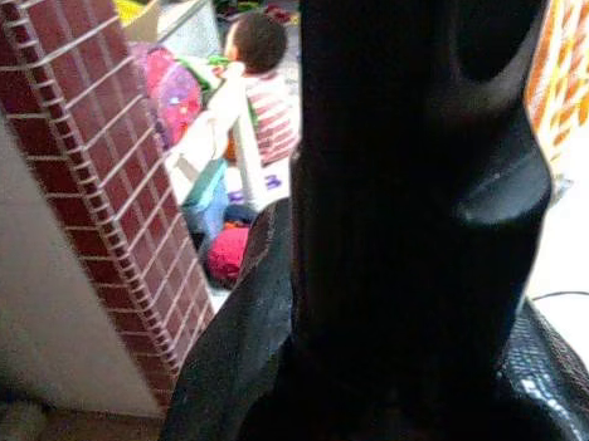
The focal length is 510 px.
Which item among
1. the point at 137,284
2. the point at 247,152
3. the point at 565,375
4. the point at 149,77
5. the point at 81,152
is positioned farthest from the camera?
the point at 247,152

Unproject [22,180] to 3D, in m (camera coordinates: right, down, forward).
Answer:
(-0.300, -0.045, 0.588)

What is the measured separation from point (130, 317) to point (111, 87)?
0.308 metres

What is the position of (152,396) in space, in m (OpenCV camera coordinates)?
(-0.234, 0.293, 0.872)

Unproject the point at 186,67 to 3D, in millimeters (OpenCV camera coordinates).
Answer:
(-214, -309, 1045)

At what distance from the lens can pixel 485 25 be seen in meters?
0.051

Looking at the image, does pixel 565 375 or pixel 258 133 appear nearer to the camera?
pixel 565 375

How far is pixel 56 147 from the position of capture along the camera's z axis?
53.7cm

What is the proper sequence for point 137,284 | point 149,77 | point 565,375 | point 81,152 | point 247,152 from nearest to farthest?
point 565,375
point 81,152
point 137,284
point 149,77
point 247,152

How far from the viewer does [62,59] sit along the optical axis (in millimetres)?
519

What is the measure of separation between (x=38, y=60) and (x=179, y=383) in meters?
0.506

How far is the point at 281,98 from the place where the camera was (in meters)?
1.420

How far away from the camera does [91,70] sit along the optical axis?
565 mm

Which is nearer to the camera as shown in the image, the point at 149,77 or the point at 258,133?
the point at 149,77

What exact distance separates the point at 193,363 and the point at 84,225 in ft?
1.934

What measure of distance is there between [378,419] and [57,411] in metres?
1.071

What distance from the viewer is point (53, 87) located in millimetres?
509

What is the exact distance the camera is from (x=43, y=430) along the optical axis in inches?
37.55

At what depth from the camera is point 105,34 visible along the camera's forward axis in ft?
1.931

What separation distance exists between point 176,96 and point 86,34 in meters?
0.344

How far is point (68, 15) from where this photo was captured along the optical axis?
52.5 centimetres

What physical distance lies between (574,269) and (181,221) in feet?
2.674

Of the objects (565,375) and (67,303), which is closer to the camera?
(565,375)
